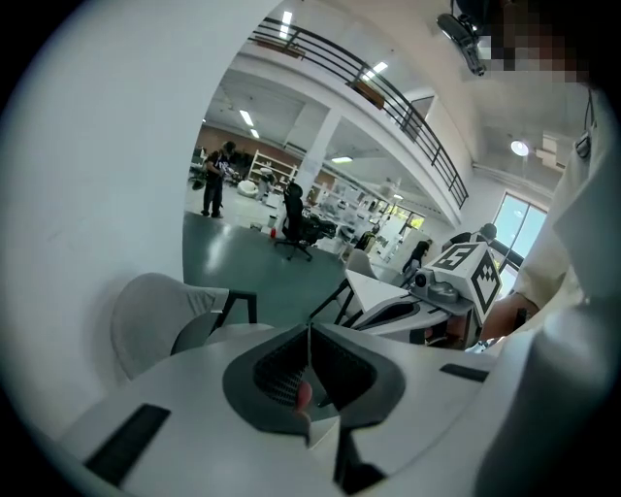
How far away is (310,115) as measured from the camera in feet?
8.22

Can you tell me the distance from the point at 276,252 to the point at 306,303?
93.7cm

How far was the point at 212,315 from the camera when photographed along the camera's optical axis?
93.3 cm

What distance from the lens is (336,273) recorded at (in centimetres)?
238.8

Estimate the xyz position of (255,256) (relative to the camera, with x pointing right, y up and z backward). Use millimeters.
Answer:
(-707, -85, -1840)

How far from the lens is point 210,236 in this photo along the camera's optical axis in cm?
176.7

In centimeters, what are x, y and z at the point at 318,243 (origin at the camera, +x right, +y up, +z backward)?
(17.9, 14.6, -302.3)

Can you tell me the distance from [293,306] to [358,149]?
3865 millimetres

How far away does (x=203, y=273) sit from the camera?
1228 millimetres

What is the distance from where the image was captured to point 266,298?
1337mm

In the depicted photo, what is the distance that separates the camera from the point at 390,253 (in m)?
5.35

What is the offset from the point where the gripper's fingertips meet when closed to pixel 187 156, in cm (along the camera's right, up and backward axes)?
(-52.1, 44.7, -33.7)

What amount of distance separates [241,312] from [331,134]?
256.9cm

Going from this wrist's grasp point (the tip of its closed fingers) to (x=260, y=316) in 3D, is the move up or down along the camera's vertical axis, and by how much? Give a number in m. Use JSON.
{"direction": "down", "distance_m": 0.508}

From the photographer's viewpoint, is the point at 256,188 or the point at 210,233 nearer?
the point at 210,233

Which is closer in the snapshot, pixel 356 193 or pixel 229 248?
pixel 229 248

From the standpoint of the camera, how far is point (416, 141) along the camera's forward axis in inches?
89.79

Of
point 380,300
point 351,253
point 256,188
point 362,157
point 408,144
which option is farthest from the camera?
point 256,188

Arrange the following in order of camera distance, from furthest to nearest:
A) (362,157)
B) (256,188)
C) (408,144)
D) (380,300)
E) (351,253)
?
(256,188)
(362,157)
(408,144)
(351,253)
(380,300)

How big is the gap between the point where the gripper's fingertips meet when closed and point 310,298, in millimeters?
1569

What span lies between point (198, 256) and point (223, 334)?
3.994 ft

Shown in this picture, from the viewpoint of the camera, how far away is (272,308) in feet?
4.16

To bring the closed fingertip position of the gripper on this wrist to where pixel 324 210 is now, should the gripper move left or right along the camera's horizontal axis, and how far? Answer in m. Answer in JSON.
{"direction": "right", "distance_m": 0.263}

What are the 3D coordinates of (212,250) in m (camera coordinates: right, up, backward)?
(-1.157, -0.008, -1.548)

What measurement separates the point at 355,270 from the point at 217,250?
1.55 m

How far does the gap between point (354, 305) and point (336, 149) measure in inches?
169.89
